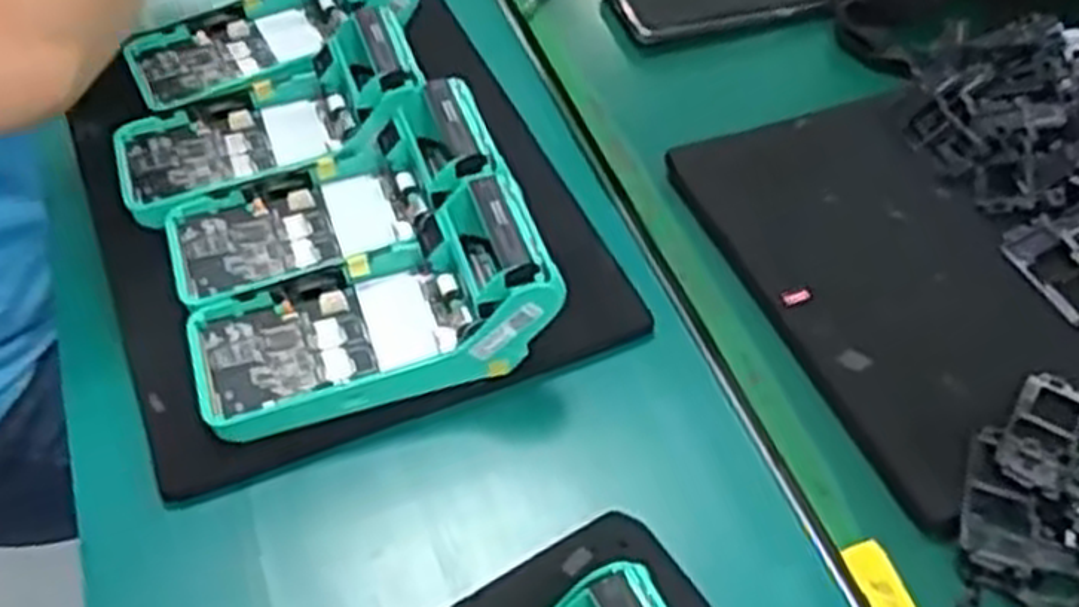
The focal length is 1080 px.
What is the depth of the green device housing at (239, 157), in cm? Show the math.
Edges: (115, 153), (405, 39)
True size ≈ 17.0 cm
Apparent size = √((405 - 115)² + (153 - 39)²) = 312 px
Distance = focal length × true size / apparent size = 1080 × 17.0 / 312 = 58.8 cm
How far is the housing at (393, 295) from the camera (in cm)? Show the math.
Edges: (201, 416), (547, 248)
True size ≈ 17.9 cm
Apparent size = √((547 - 201)² + (416 - 248)²) = 385 px
Distance = focal length × true size / apparent size = 1080 × 17.9 / 385 = 50.2 cm
